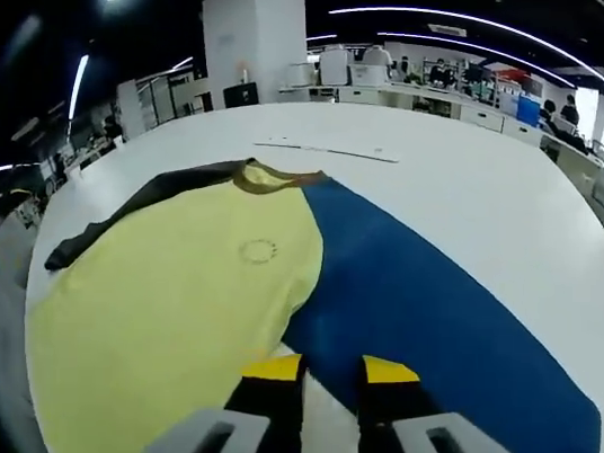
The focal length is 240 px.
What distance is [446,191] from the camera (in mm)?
258

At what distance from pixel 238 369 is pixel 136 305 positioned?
0.111 meters

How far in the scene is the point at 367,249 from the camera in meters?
0.182

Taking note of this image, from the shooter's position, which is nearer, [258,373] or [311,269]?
[258,373]

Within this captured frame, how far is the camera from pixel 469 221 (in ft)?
0.680

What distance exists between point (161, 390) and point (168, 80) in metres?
6.987

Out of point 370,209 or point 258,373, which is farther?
point 370,209

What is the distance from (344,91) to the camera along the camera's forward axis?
198.8 centimetres

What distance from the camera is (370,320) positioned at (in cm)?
13.3

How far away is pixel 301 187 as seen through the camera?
0.272 m

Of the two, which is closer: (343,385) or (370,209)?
(343,385)

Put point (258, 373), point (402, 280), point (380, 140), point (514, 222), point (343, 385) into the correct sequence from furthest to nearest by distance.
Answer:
point (380, 140), point (514, 222), point (402, 280), point (343, 385), point (258, 373)

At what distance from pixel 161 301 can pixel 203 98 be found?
11.686 feet

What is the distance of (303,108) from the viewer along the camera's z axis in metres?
0.755

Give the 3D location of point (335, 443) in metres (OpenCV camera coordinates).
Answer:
(0.013, 0.103, 0.077)

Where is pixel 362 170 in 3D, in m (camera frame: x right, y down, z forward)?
(0.081, -0.077, 0.312)

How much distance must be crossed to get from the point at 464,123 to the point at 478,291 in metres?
0.702

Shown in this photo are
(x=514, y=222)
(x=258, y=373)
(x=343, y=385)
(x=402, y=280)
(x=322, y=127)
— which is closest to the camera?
(x=258, y=373)

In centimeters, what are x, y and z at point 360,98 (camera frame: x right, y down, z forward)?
(51.2, -121.8, 196.1)

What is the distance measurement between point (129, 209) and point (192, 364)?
0.263m

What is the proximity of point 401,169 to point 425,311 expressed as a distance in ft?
0.765

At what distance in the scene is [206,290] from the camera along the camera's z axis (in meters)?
0.163

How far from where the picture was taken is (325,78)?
206.7cm
